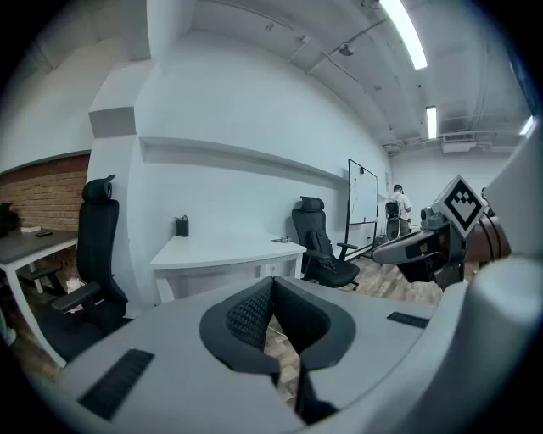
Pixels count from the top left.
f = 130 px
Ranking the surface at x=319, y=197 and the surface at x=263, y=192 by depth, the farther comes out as the surface at x=319, y=197.
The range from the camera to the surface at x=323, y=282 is 3.3 feet.
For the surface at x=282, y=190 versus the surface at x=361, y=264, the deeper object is the surface at x=361, y=264.
